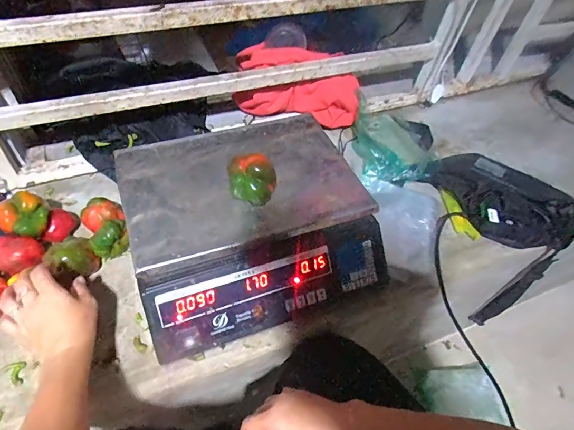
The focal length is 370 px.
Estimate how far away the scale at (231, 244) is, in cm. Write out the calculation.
Endpoints: (132, 256), (379, 207)
Actual size ≈ 38.0 cm
Size in pixels = sqrt((379 - 132)^2 + (256 - 207)^2) = 252 px
Distance = focal length * actual size / size in pixels = 370 * 38.0 / 252 = 55.8 cm
